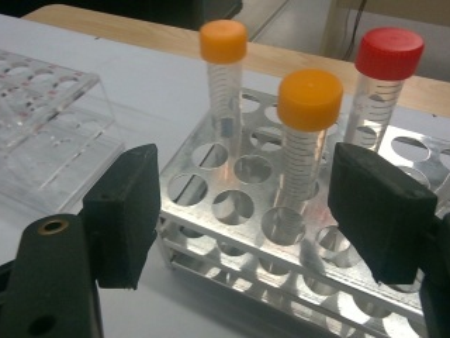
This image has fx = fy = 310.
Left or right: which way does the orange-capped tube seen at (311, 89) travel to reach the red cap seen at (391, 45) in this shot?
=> right
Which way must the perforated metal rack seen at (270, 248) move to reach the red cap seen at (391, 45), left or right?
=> right
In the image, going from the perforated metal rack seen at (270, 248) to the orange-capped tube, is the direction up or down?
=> up
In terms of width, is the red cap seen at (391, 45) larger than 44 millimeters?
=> no
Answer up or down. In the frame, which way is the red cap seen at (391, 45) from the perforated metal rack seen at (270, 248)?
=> up
